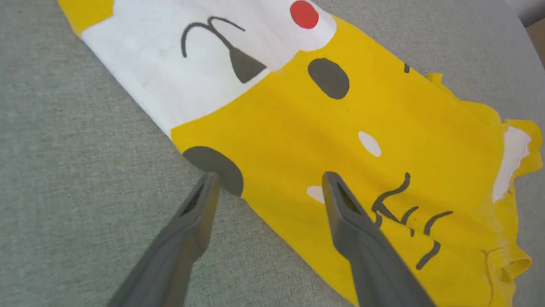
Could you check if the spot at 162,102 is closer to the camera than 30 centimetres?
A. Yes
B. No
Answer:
A.
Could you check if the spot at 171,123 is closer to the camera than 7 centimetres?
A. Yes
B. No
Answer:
B.
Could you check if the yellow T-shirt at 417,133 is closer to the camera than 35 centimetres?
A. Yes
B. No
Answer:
A.
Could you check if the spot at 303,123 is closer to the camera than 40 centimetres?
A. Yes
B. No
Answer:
A.
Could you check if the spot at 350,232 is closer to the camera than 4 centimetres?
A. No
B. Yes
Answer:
A.
